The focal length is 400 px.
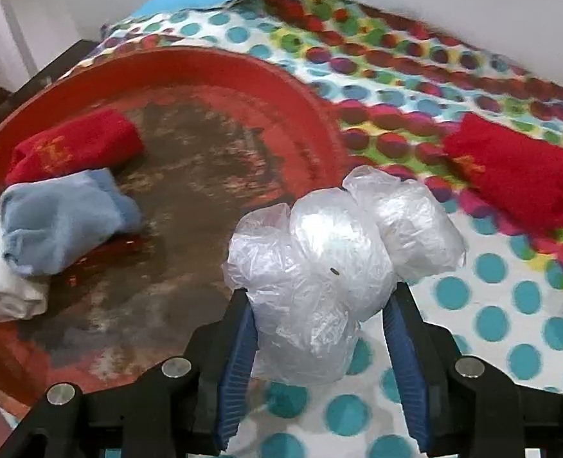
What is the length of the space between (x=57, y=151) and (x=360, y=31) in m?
0.328

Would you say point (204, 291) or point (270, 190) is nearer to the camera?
point (204, 291)

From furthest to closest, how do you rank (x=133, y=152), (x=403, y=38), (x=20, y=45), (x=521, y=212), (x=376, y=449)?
(x=20, y=45), (x=403, y=38), (x=133, y=152), (x=521, y=212), (x=376, y=449)

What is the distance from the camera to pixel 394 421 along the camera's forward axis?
0.194m

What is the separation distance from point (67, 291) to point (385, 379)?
21.3cm

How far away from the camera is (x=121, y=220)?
0.229 meters

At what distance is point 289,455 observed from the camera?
18.8cm

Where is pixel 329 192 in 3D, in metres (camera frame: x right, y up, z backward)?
(0.015, 0.012, -0.123)

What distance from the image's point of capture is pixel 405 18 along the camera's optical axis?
0.376 m

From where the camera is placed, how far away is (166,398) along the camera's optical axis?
7.3 centimetres

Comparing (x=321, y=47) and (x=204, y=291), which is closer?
(x=204, y=291)

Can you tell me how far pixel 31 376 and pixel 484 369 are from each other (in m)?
0.258

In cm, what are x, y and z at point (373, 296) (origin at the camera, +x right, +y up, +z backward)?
(2.5, -1.9, -10.6)

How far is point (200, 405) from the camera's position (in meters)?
0.075

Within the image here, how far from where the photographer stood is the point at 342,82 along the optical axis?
35.0 centimetres

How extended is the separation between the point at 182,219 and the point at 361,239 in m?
0.190

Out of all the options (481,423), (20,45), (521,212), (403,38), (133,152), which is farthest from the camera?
(20,45)

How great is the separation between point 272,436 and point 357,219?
0.145m

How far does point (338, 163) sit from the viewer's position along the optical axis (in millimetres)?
248

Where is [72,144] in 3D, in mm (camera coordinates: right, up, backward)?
(-156, 58, -258)

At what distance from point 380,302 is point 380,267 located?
0.010m

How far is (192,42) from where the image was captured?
0.372 meters

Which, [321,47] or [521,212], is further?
[321,47]
